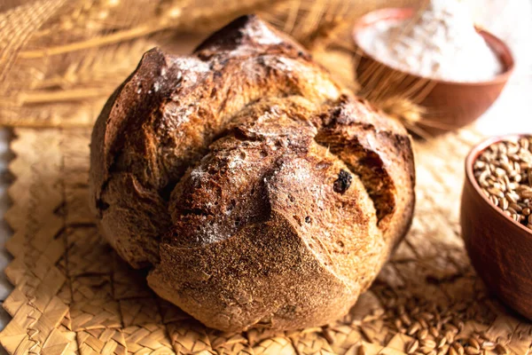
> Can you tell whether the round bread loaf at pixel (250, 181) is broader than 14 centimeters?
Yes.
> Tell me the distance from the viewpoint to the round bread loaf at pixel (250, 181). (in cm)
45.5
